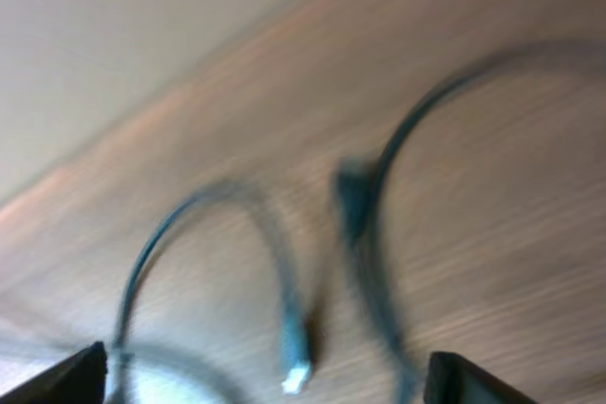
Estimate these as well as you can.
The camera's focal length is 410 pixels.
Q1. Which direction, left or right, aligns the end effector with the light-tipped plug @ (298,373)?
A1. I'd say right.

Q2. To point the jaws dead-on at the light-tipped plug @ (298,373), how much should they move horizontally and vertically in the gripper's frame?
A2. Shift 1 cm right and 8 cm down.

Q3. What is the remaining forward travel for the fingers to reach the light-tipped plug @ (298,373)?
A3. Roughly 8 cm.

